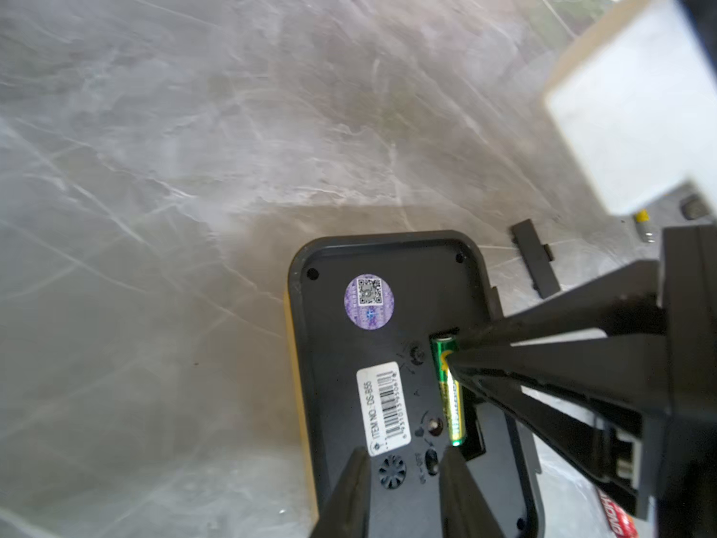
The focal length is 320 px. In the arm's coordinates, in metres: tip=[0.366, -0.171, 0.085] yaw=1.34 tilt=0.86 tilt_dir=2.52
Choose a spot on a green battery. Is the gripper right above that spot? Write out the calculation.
Green battery: pixel (455, 403)
Spot straight below the gripper: (343, 437)
Error right in the image ≈ 0.041 m
Error up in the image ≈ 0.015 m
Image right, in the arm's axes = (cos(yaw), sin(yaw)) = (cos(1.34), sin(1.34)) = (0.229, 0.973)
Image up, in the arm's axes = (-sin(yaw), cos(yaw)) = (-0.973, 0.229)
Move = error right * image right + error up * image up = 0.041 * (0.229, 0.973) + 0.015 * (-0.973, 0.229) = (-0.005, 0.043) m
Target = tip + move = (0.366, -0.171) + (-0.005, 0.043) = (0.361, -0.128) m
Length of the move = sqrt((-0.005)^2 + 0.043^2) = 0.043 m
Lined up (within 0.02 m)? 0.043 >= 0.02, so no
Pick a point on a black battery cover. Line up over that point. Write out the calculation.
Black battery cover: pixel (536, 260)
Spot straight below the gripper: (343, 437)
Error right in the image ≈ 0.135 m
Error up in the image ≈ 0.107 m
Image right, in the arm's axes = (cos(yaw), sin(yaw)) = (cos(1.34), sin(1.34)) = (0.229, 0.973)
Image up, in the arm's axes = (-sin(yaw), cos(yaw)) = (-0.973, 0.229)
Move = error right * image right + error up * image up = 0.135 * (0.229, 0.973) + 0.107 * (-0.973, 0.229) = (-0.073, 0.156) m
Target = tip + move = (0.366, -0.171) + (-0.073, 0.156) = (0.293, -0.015) m
Length of the move = sqrt((-0.073)^2 + 0.156^2) = 0.172 m
Lined up before the move (within 0.02 m)? 0.172 >= 0.02, so no
